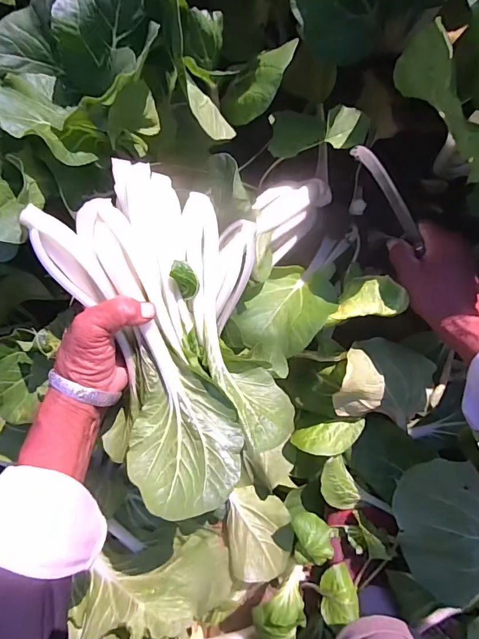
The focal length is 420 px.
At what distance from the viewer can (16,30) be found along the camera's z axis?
0.989 feet

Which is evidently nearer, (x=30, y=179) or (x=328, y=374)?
(x=30, y=179)

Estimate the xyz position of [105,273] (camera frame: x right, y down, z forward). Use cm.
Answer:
(-9.5, -3.3, 29.4)

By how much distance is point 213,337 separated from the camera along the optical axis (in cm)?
33.2

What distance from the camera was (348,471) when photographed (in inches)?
18.09

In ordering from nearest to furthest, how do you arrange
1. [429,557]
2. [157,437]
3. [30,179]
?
[30,179]
[157,437]
[429,557]

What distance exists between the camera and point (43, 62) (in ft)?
1.02

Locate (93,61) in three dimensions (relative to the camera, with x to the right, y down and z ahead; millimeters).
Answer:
(-108, -192, 308)

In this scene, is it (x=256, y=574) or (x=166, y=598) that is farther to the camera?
(x=256, y=574)

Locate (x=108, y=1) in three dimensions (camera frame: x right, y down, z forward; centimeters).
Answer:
(-8.8, -21.4, 27.9)

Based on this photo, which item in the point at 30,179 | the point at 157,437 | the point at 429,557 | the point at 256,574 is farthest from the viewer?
the point at 256,574

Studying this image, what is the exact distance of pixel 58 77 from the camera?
0.32 meters

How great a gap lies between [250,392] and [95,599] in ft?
0.92

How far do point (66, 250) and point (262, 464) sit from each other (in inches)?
12.05

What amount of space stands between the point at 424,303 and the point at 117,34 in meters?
0.32

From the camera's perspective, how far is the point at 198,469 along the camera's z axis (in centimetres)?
30.4

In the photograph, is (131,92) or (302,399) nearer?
(131,92)

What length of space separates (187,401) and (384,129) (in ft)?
1.21

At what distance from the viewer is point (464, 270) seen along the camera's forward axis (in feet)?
1.17

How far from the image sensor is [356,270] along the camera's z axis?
41.9cm

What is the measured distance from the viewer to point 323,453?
429mm

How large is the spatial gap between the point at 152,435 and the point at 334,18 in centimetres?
37.2

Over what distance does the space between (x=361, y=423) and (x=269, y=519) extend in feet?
0.48
